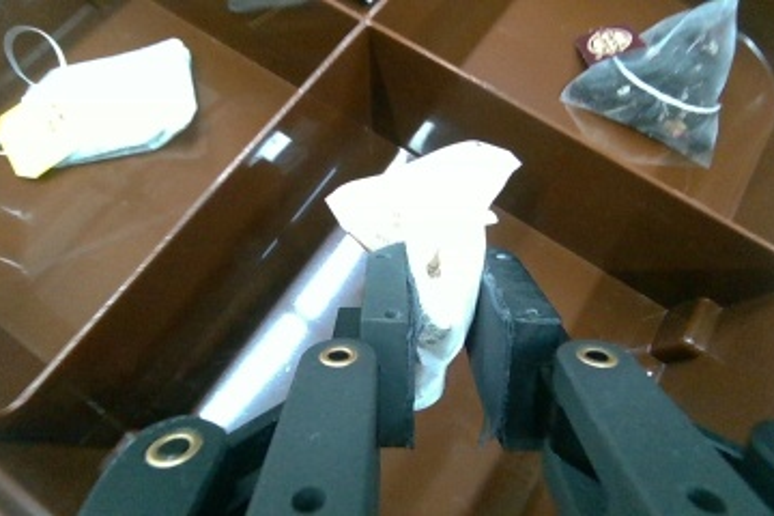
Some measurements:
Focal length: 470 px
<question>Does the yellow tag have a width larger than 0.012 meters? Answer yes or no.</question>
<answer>Yes</answer>
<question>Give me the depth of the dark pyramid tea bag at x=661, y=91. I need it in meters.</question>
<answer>About 0.155 meters from the camera.</answer>
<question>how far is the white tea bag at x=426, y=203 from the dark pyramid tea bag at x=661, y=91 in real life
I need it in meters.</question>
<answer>About 0.111 meters.</answer>
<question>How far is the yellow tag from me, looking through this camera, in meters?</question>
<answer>The yellow tag sits about 0.155 meters away.</answer>
